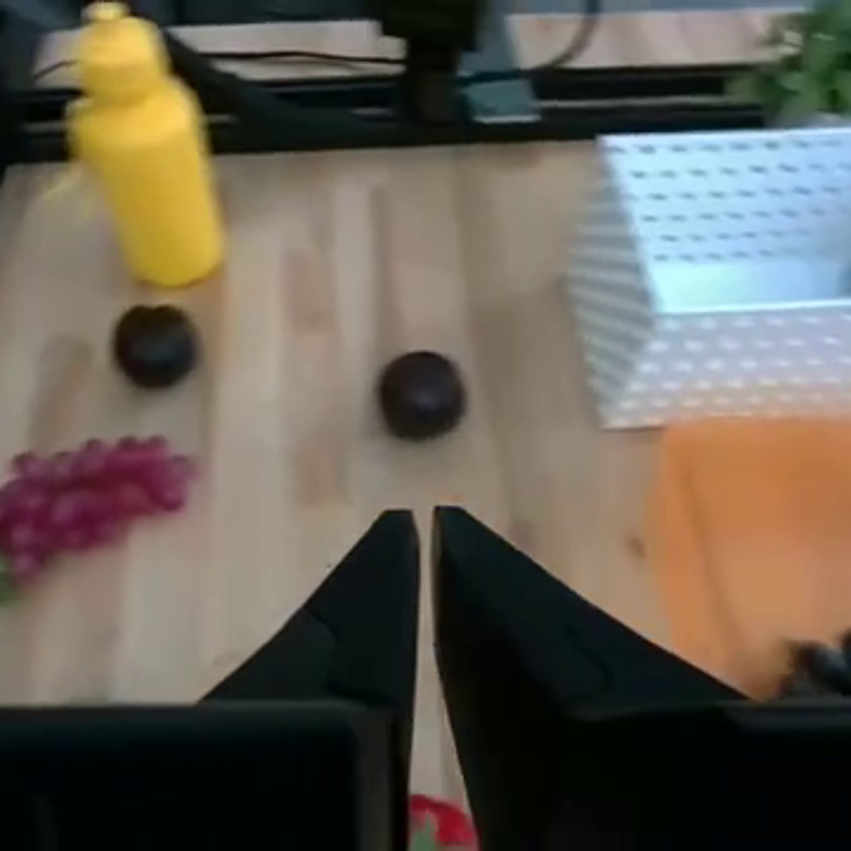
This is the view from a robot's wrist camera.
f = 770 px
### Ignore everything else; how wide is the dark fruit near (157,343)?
About 0.054 meters, judging by the image.

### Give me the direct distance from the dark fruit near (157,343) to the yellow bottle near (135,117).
About 0.137 meters.

